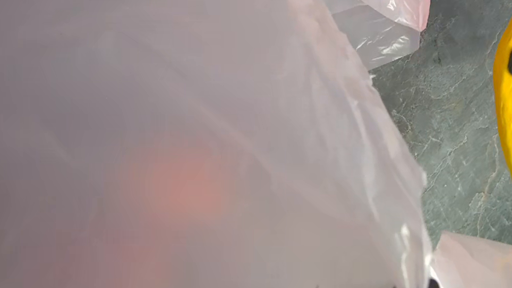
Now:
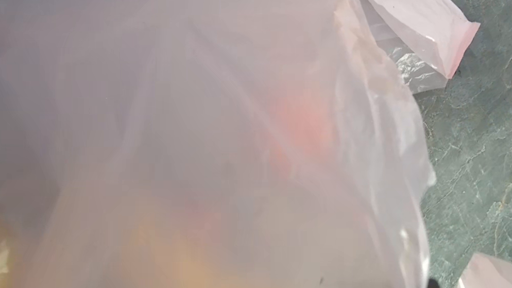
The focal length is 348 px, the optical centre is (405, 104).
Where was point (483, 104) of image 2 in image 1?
[464, 93]
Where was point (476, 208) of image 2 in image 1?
[458, 201]
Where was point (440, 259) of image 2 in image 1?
hidden
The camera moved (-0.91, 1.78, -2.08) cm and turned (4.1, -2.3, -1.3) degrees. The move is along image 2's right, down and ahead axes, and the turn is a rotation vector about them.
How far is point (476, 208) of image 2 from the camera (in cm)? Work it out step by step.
Match in image 1: (458, 201)
Lens distortion: small, but non-square pixels can throw off triangulation
Estimated depth ~ 39.0 cm
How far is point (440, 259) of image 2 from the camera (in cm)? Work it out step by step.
Match in image 1: hidden, so can't triangulate
Estimated depth ~ 35.3 cm
